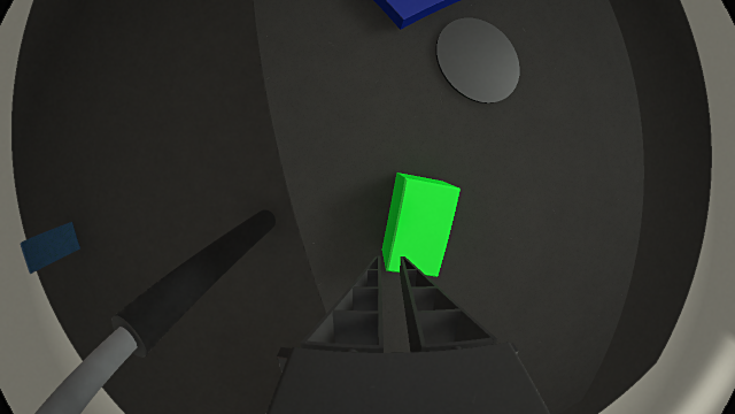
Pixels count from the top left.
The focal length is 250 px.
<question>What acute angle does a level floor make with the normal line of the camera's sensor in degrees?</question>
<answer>About 77°.</answer>
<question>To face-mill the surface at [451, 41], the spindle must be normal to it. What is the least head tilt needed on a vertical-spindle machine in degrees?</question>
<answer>About 0°.</answer>
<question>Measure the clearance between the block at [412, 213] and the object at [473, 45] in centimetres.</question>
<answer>About 8.4 centimeters.</answer>
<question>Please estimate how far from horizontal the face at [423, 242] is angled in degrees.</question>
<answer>About 0°.</answer>
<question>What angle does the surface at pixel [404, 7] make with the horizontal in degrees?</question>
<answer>About 0°.</answer>
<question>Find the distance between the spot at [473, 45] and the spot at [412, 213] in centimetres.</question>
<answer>About 17.6 centimeters.</answer>
